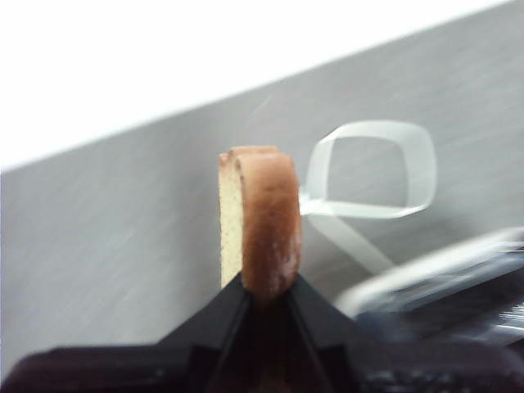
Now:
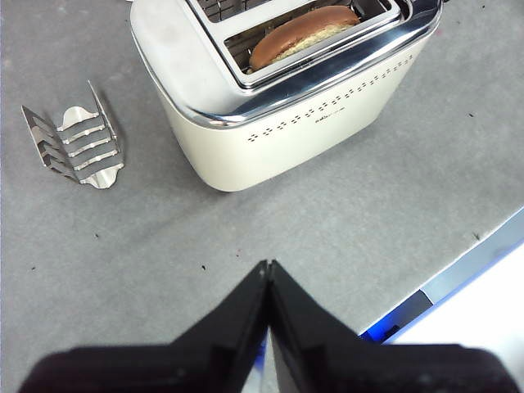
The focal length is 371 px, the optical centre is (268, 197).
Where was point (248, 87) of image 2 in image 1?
out of view
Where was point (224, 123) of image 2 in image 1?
out of view
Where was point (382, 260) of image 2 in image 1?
out of view
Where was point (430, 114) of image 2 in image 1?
out of view
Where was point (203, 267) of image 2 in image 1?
out of view
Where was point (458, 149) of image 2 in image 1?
out of view
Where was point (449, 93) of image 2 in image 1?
out of view
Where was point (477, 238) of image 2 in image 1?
out of view
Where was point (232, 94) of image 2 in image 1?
out of view
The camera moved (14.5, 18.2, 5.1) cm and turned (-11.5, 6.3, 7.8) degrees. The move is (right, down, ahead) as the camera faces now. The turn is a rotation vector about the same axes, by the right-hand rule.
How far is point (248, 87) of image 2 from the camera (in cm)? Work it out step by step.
Same point in image 1: out of view, so can't triangulate
Estimated depth ≈ 27.3 cm
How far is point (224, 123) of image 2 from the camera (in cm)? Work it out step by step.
Same point in image 1: out of view, so can't triangulate
Estimated depth ≈ 26.8 cm
